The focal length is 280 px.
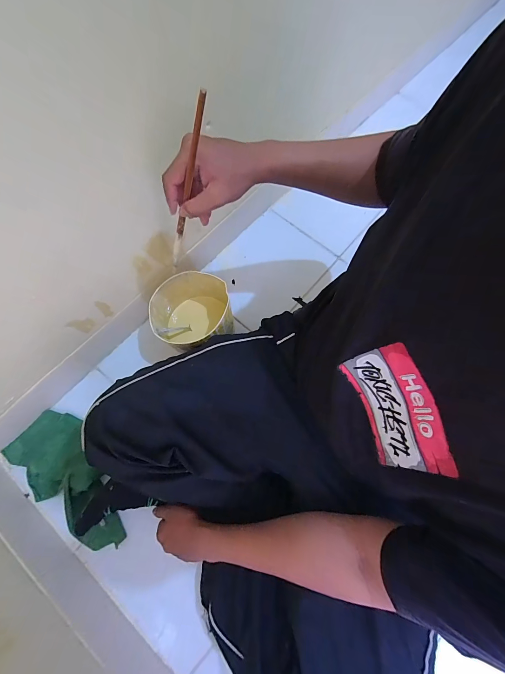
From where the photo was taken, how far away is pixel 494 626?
0.701ft

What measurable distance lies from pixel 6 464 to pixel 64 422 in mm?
138

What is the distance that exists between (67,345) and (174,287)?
0.235 meters

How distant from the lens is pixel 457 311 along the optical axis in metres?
0.215

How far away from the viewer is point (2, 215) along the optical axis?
1.275 ft

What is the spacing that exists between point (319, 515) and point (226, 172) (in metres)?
0.470

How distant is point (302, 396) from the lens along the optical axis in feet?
1.412

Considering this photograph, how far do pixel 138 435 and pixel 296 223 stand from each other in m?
0.627

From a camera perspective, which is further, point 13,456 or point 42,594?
point 13,456

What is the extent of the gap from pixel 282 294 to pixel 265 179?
13.96 inches

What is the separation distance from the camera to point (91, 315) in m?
0.527

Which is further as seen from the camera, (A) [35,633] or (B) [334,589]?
(A) [35,633]

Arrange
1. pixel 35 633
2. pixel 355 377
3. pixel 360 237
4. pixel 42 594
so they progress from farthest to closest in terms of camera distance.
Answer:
pixel 360 237, pixel 42 594, pixel 35 633, pixel 355 377

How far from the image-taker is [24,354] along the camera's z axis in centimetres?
49.9

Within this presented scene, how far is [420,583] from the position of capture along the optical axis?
270 millimetres

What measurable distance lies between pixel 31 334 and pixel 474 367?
60.9 centimetres

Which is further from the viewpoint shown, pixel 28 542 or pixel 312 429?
pixel 28 542

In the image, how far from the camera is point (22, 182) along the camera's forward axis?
15.06 inches

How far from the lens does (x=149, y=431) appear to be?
16.20 inches

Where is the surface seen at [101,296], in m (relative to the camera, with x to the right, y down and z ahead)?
(-0.277, -0.074, 0.522)

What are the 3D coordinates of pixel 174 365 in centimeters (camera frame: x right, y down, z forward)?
(-12.4, 4.5, 45.1)

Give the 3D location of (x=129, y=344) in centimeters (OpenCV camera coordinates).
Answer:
(-28.6, 1.8, 66.4)

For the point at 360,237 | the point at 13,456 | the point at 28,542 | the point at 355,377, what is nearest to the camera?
the point at 355,377
